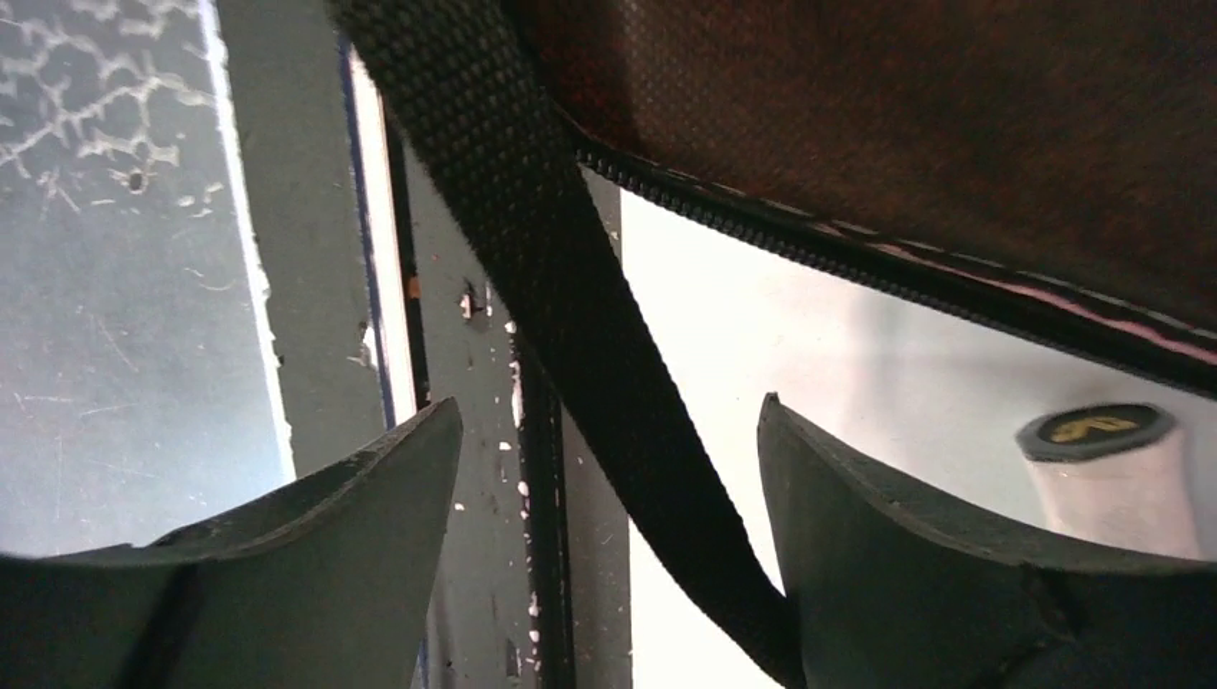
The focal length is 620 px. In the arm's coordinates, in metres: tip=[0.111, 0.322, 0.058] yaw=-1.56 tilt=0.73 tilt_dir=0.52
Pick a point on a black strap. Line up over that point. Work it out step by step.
Black strap: pixel (682, 505)
Going straight down, the gripper lands at: (675, 355)
Error right in the picture ≈ 0.030 m
Error up in the picture ≈ 0.002 m
Picture right, in the arm's axes = (cos(yaw), sin(yaw)) = (cos(-1.56), sin(-1.56)) = (0.011, -1.000)
Picture up, in the arm's axes = (-sin(yaw), cos(yaw)) = (1.000, 0.011)
Move = error right × picture right + error up × picture up = 0.030 × (0.011, -1.000) + 0.002 × (1.000, 0.011) = (0.002, -0.030) m
Goal = tip + move = (0.111, 0.322) + (0.002, -0.030) = (0.113, 0.292) m
Length of the move = √(0.002² + (-0.030)²) = 0.030 m
Lined up before moving (within 0.02 m)? 0.030 ≥ 0.02, so no
